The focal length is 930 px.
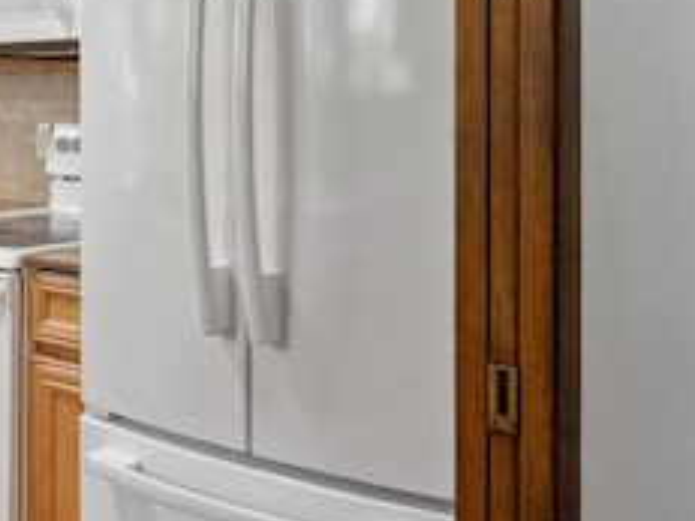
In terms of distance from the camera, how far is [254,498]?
1.52 metres

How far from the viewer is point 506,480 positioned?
1.14 metres

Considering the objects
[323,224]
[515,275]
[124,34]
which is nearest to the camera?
[515,275]

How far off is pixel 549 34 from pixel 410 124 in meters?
0.29

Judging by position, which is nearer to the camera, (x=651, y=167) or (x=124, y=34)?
(x=651, y=167)

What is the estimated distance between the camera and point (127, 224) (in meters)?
1.72

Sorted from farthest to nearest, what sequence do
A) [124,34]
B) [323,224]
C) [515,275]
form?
[124,34]
[323,224]
[515,275]

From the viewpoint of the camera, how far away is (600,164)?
113 cm

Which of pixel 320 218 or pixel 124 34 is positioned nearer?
pixel 320 218

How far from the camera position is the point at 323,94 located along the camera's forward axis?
134 centimetres

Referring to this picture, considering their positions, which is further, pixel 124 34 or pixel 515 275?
pixel 124 34

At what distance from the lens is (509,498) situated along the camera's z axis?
114 centimetres

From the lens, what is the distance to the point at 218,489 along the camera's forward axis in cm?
158

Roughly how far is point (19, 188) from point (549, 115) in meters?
2.88

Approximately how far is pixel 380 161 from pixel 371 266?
0.15 meters

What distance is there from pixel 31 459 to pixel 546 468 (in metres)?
1.57

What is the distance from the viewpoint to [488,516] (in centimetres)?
117

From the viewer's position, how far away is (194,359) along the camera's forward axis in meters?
1.61

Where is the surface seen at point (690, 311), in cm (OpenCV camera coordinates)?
(55, 9, 144)

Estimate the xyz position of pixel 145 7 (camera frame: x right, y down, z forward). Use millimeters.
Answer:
(-332, -433, 1626)

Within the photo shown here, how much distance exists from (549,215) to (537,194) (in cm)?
3

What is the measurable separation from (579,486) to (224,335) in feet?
2.10

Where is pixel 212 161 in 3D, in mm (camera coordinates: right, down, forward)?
(-201, -161, 1508)
